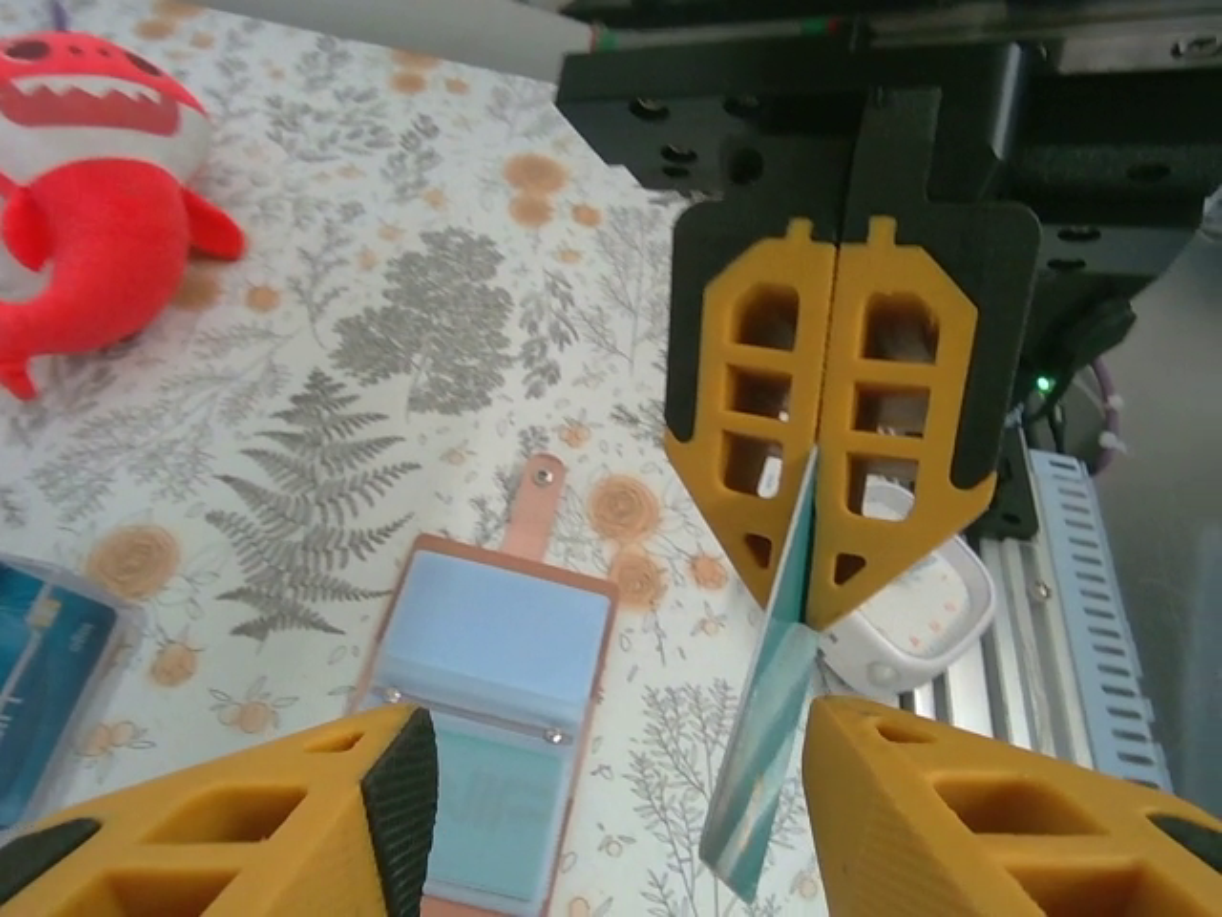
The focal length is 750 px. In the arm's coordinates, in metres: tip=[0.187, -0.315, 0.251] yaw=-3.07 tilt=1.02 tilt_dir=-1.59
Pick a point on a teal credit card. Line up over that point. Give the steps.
Teal credit card: pixel (768, 761)
Going straight down, the gripper lands at: (538, 878)
Gap right in the picture ≈ 0.024 m
Gap up in the picture ≈ 0.001 m
Picture right, in the arm's axes = (cos(yaw), sin(yaw)) = (cos(-3.07), sin(-3.07)) = (-0.997, -0.072)
Picture up, in the arm's axes = (-sin(yaw), cos(yaw)) = (0.072, -0.997)
Move = gap right * picture right + gap up * picture up = 0.024 * (-0.997, -0.072) + 0.001 * (0.072, -0.997) = (-0.024, -0.003) m
New position = tip + move = (0.187, -0.315) + (-0.024, -0.003) = (0.163, -0.318) m
Distance to move = sqrt((-0.024)^2 + (-0.003)^2) = 0.024 m
Lined up already (within 0.02 m)? 0.024 >= 0.02, so no
